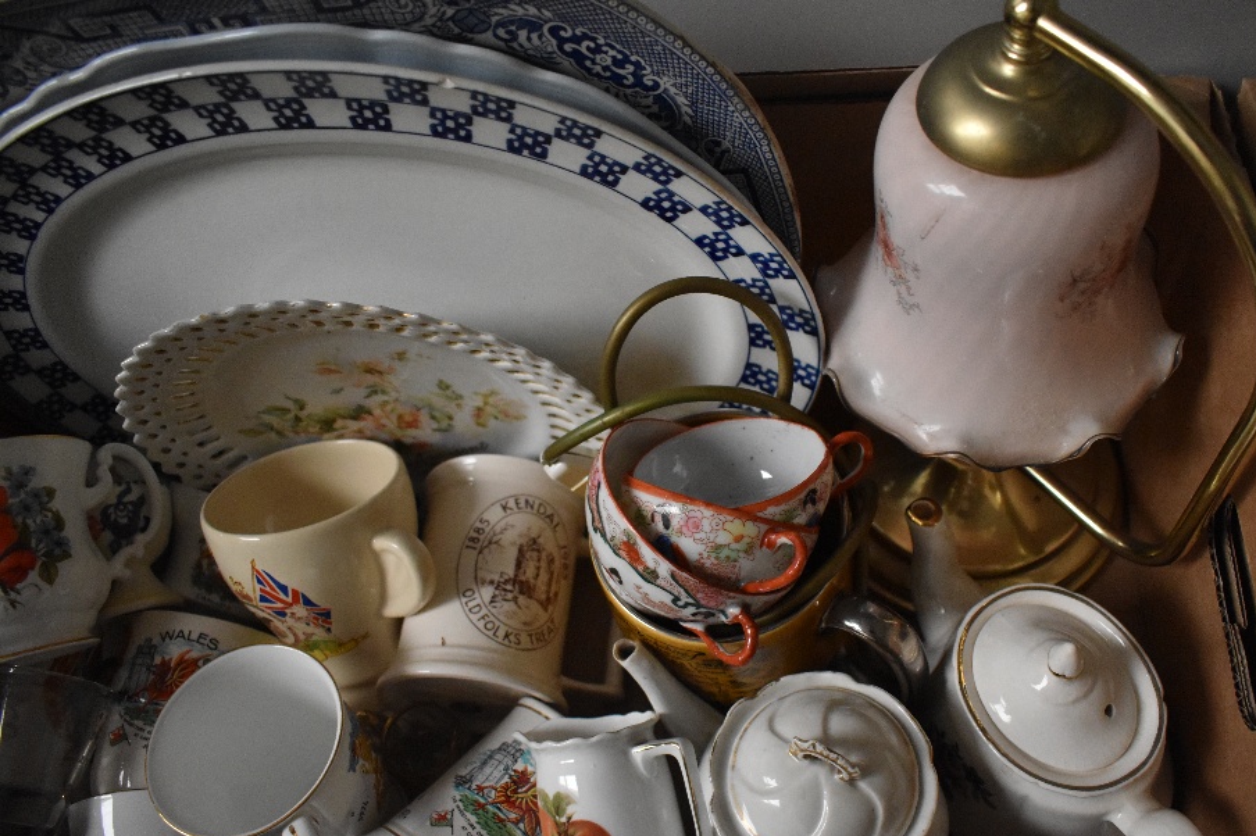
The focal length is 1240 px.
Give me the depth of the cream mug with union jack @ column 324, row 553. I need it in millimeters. Roughly 497 millimeters
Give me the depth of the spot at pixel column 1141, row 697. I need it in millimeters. Roughly 460 millimeters
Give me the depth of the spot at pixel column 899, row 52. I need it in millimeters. Roughly 566 millimeters
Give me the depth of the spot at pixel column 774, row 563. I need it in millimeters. Roughly 459 millimeters
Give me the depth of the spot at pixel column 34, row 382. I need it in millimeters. Roughly 545 millimeters
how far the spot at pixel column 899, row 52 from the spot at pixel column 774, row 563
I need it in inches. Roughly 10.1 inches
